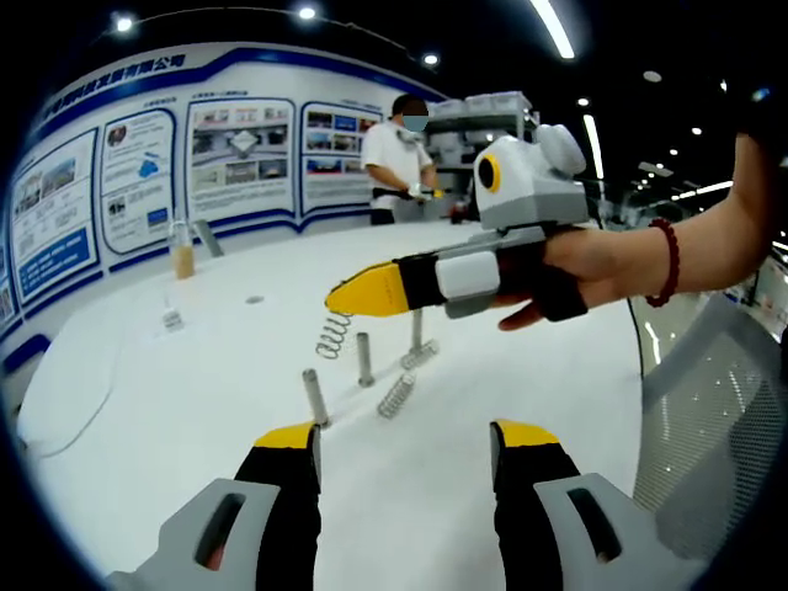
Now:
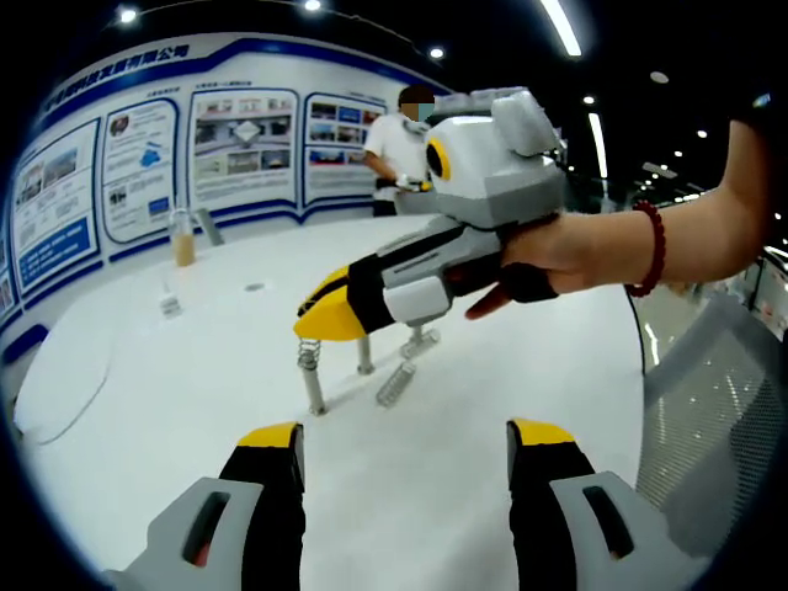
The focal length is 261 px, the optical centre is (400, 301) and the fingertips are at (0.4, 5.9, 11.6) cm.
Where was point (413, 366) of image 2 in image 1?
[412, 377]
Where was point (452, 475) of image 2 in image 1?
[451, 481]
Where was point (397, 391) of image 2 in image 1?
[397, 402]
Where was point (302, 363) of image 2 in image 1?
[304, 376]
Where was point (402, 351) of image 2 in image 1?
[402, 362]
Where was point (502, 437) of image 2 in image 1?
[487, 439]
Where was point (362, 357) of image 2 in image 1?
[363, 369]
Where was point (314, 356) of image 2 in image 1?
[315, 370]
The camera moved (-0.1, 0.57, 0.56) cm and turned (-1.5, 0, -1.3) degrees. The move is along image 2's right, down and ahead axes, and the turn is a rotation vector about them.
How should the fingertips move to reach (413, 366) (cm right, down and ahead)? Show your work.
Same point in image 1: (412, 377)
Lens distortion: small
With the camera's turn undone = (412, 377) rotated by (1.5, 0, 1.3) degrees = (410, 370)
Disparity in y = 370 − 366 = 4 px, too small to triangulate
Estimated depth ≈ 24.8 cm
Right of the camera = (x − centre x) × depth ÷ focal length = (413 − 400) × 24.8 ÷ 261 = 1.2 cm
Down from the camera = (y − centre y) × depth ÷ focal length = (366 − 301) × 24.8 ÷ 261 = 6.2 cm
Offset = (right, down, depth) − fingertips = (1.2, 6.2, 24.8) − (0.4, 5.9, 11.6) = (0.8, 0.3, 13.2) cm
Between the fingers? no
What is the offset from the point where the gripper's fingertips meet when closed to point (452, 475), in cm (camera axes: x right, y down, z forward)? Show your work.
Same point in image 1: (451, 481)
Lens distortion: too large to triangulate
Estimated depth ≈ 15.0 cm
Right of the camera ≈ 3.6 cm
Down from the camera ≈ 12.1 cm
Offset = (right, down, depth) − fingertips = (3.6, 12.1, 15.0) − (0.4, 5.9, 11.6) = (3.2, 6.2, 3.4) cm
Between the fingers? no
